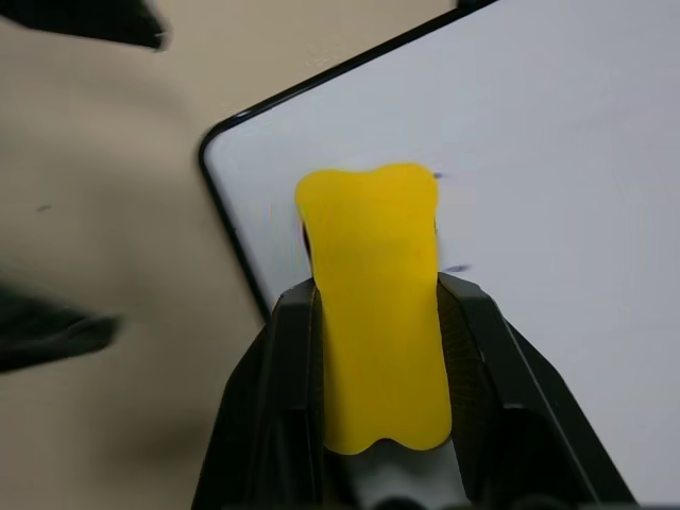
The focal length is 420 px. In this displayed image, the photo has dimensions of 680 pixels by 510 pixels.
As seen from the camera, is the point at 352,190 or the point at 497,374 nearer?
the point at 497,374

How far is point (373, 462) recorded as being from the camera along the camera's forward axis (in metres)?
0.102

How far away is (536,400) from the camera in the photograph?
0.062m

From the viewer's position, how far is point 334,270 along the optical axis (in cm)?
9.7

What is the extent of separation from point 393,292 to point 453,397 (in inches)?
0.99

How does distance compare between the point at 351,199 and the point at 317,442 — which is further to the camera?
the point at 351,199

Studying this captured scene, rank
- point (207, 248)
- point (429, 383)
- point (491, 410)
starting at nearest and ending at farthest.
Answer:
point (491, 410)
point (429, 383)
point (207, 248)

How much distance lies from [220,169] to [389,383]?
0.267ft

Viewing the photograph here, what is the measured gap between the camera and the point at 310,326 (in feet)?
0.250

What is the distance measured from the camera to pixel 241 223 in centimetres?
12.2

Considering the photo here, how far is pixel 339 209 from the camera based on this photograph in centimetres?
10.1

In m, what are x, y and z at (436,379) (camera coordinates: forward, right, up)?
(0.087, 0.021, -0.026)

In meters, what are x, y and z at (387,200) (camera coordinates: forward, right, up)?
(0.102, 0.013, 0.013)

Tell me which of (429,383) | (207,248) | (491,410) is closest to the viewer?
(491,410)

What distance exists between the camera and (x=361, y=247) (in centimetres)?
9.8

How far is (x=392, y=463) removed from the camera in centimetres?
10.1

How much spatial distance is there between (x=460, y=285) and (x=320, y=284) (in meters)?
0.031

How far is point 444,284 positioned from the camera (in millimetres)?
92

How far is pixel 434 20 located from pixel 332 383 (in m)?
0.127

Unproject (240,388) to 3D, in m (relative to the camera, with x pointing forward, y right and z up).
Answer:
(0.066, -0.015, -0.021)

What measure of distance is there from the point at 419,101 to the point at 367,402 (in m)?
0.095
